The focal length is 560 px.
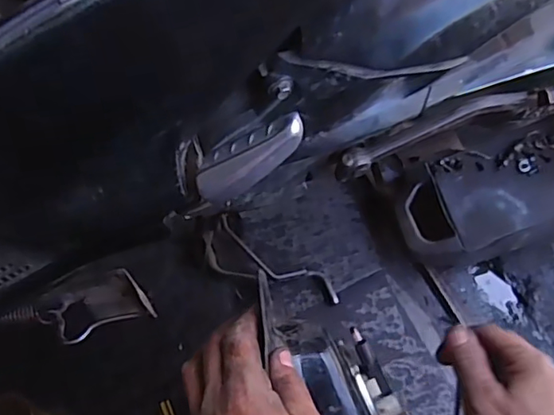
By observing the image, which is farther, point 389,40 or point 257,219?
point 257,219

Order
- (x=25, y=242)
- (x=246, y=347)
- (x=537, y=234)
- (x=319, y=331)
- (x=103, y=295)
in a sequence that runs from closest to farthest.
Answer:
1. (x=246, y=347)
2. (x=25, y=242)
3. (x=319, y=331)
4. (x=103, y=295)
5. (x=537, y=234)

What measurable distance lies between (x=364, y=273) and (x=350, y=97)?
0.376 metres

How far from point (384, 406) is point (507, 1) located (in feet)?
0.991

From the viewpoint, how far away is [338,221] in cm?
74.0

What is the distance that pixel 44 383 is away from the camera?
647 millimetres

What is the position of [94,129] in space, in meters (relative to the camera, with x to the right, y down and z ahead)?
(-0.099, -0.043, 0.302)

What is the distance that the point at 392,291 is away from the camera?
2.316ft

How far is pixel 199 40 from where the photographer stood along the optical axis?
10.42 inches

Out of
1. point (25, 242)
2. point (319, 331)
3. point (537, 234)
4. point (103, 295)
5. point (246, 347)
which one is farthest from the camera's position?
point (537, 234)

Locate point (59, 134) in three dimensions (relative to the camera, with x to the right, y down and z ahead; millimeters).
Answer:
(-119, -40, 304)

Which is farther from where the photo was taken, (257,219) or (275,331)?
(257,219)

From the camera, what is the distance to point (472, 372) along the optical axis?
385 millimetres

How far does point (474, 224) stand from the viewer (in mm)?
761

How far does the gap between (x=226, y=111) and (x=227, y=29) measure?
125mm

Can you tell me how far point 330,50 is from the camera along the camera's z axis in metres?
0.346

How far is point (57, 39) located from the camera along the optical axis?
0.245 meters

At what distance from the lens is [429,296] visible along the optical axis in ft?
2.358

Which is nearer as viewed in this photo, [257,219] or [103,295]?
[103,295]

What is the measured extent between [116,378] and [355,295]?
12.13 inches

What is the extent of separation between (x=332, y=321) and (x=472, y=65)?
36.8cm

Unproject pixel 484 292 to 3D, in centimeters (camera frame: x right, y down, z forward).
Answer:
(27.4, 11.2, 74.3)

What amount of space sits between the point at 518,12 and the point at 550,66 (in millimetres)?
110
